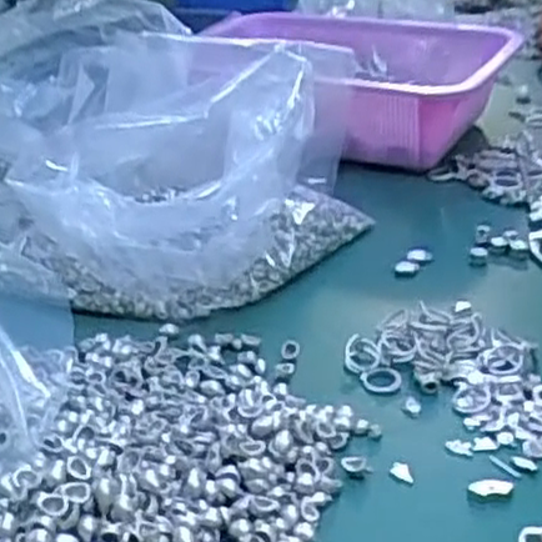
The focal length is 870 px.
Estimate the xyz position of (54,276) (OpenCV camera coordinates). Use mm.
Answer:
(-143, 4, 567)

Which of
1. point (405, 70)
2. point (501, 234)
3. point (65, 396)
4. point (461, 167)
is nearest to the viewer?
point (65, 396)

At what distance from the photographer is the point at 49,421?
1.343 ft

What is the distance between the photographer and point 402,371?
1.604 ft

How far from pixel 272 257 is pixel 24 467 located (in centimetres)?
25.1

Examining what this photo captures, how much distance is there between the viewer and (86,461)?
376 mm

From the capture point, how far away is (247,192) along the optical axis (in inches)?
20.79

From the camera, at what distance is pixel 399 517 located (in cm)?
39.7

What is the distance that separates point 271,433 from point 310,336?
108mm

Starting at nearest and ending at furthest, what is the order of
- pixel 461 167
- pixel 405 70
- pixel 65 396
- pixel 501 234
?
pixel 65 396 < pixel 501 234 < pixel 461 167 < pixel 405 70

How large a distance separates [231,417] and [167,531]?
0.079 m

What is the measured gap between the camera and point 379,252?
62.3cm

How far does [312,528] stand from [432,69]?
1.907 ft

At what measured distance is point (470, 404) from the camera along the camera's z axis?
1.513ft

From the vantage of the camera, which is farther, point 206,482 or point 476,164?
point 476,164

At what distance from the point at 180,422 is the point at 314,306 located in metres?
0.144

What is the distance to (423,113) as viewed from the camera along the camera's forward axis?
684mm

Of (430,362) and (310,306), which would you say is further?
(310,306)

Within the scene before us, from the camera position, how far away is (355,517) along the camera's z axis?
0.397m

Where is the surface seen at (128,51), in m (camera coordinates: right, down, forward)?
(-0.116, -0.177, 0.700)

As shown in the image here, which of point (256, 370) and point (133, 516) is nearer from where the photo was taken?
point (133, 516)

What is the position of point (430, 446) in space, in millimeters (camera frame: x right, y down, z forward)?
(80, 88, 438)

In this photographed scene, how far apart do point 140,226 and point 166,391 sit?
10.5cm
